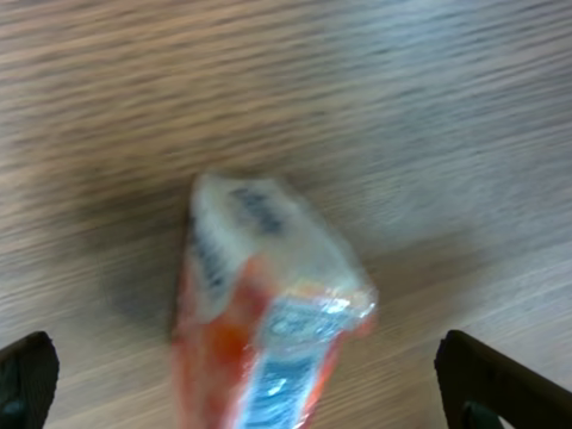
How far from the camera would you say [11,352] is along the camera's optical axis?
7.5 cm

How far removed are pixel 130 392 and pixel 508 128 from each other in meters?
0.17

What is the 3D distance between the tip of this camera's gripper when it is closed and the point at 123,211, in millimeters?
50

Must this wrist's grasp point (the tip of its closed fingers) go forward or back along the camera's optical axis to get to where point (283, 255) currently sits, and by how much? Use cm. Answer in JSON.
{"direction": "back", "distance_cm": 1.7}

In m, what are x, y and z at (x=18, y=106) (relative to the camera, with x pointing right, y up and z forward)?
(-0.061, 0.025, 0.083)

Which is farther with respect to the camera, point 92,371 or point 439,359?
point 92,371

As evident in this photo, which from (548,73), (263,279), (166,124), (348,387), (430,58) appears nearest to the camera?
(263,279)

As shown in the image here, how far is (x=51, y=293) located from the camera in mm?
108

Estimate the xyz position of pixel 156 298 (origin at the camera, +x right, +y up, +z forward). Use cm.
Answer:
(-4.2, -2.7, 12.3)

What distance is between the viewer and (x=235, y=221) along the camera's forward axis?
0.291 ft

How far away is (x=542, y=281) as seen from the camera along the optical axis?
0.21m

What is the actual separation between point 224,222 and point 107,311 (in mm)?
59

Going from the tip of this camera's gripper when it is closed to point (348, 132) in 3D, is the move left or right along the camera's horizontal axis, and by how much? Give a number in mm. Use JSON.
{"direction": "right", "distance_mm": 29}

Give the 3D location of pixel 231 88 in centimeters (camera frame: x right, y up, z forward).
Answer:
(-1.4, 3.3, 10.0)

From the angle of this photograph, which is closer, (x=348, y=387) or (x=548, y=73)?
(x=548, y=73)

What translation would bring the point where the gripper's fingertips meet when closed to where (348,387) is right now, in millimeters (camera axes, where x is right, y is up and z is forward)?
(41, -52, 99)

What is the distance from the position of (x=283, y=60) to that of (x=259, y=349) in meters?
0.07

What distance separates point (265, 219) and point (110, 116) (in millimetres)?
46

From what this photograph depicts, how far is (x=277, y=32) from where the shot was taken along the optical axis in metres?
0.10

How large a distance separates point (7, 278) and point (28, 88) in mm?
54

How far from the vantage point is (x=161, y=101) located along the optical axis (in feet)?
0.31

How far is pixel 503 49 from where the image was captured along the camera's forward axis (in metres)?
0.13

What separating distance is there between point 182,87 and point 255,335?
0.06 metres

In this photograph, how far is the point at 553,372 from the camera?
278mm

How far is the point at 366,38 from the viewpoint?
0.11 metres

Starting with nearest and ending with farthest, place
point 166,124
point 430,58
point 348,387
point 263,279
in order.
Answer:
1. point 263,279
2. point 166,124
3. point 430,58
4. point 348,387

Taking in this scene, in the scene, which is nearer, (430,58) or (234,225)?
(234,225)
